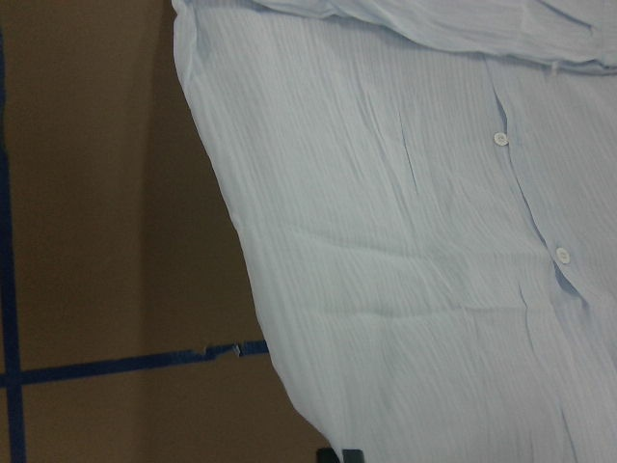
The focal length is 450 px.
Estimate depth: pixel <84, 26>. [centimetres] No need to be exact. Answer in a sentence. It's 33 cm away.
I'd like the distance from the camera to pixel <120, 253>. [centimetres] No need to be exact. Tell me briefly. 31 cm from the camera.
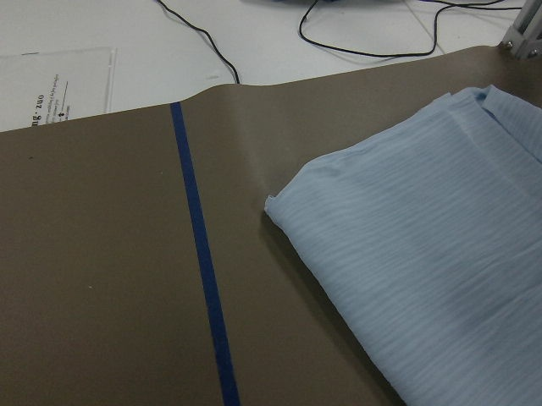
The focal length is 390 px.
Estimate depth: pixel <244, 294>. [centimetres] No need to be exact. Answer in a sentence. It's 29 cm away.
I'd like the distance from the camera to pixel <410, 182>. [centimetres] No need to be exact. Tell me briefly. 34 cm from the camera.
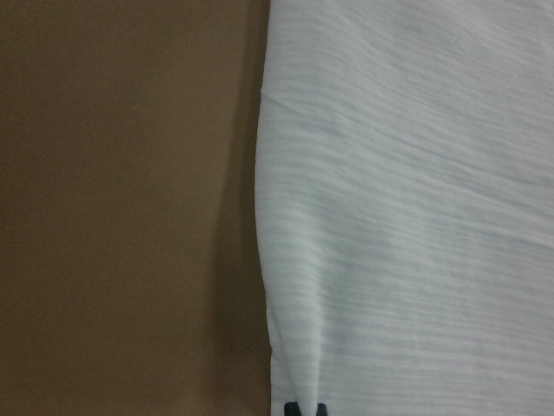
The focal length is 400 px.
Estimate depth: pixel <6, 355>. [centimetres] No need to be exact. Answer in a sentence. It's 15 cm away.
I'd like the distance from the camera to pixel <169, 262>. [centimetres] No need to be exact. Tell me briefly. 16 cm from the camera.
